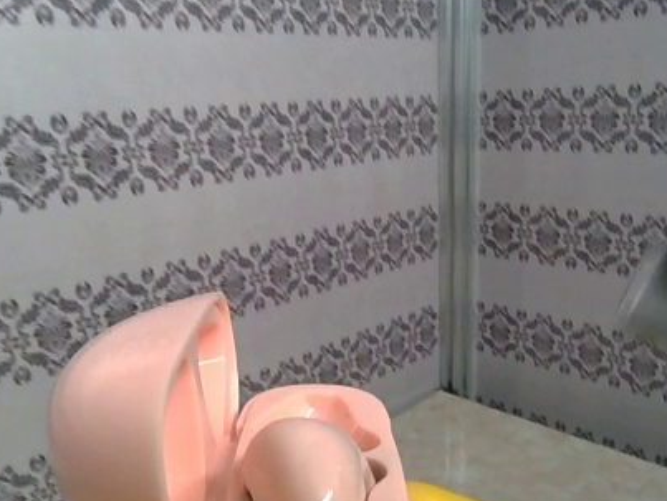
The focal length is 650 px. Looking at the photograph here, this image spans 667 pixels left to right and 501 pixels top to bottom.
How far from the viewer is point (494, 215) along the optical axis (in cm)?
82.2

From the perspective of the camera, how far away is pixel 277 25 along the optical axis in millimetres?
633

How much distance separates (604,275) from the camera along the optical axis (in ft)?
2.407

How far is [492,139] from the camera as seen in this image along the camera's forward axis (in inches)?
31.66

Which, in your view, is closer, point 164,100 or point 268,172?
point 164,100

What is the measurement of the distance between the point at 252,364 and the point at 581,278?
389mm

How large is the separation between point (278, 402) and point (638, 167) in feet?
2.247

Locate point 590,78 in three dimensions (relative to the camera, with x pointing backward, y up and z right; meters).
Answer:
(-0.706, 0.182, 0.272)

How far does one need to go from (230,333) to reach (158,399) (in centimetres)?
3.5

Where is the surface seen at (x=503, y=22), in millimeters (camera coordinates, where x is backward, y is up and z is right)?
(-764, 262, 195)

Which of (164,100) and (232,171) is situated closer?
(164,100)

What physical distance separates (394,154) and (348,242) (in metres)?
0.122

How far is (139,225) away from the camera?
0.556 metres

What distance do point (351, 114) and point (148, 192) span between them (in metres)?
0.258

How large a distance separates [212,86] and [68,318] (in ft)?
0.786

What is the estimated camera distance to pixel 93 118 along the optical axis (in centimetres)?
51.7

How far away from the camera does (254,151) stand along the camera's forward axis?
0.631m

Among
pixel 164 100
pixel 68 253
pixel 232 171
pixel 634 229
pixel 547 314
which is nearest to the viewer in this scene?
pixel 68 253

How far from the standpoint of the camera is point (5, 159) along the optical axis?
18.67 inches

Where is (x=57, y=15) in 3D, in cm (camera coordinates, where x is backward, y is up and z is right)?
(-48.9, 17.7, -20.8)

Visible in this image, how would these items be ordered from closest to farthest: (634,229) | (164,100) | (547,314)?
(164,100), (634,229), (547,314)

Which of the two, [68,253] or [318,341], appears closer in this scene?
[68,253]

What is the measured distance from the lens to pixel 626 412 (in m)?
0.741
